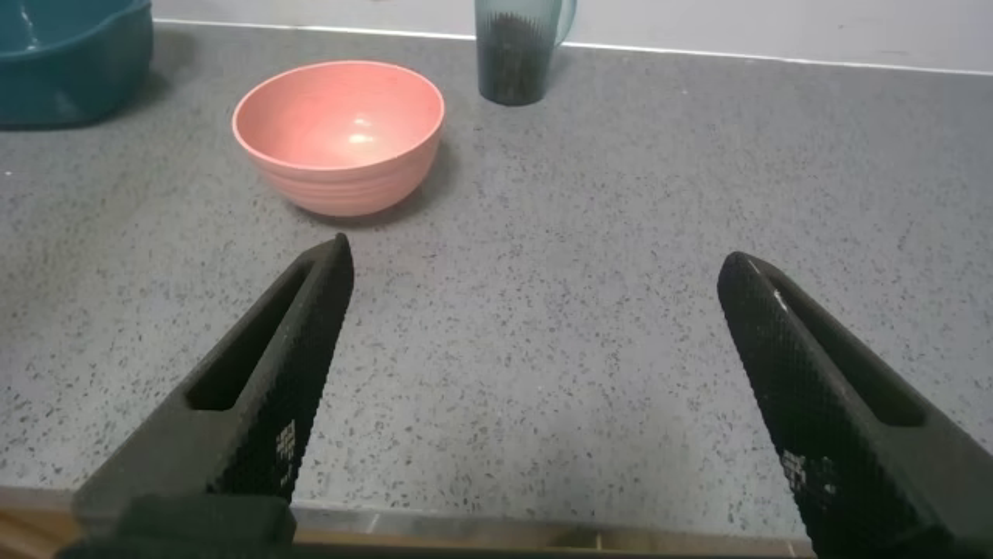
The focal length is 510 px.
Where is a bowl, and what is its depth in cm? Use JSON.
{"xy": [335, 124], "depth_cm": 42.4}
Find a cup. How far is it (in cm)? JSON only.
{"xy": [522, 25], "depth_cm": 45.3}
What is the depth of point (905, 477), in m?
0.068
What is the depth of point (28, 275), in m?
0.338
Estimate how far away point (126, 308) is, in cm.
32.2
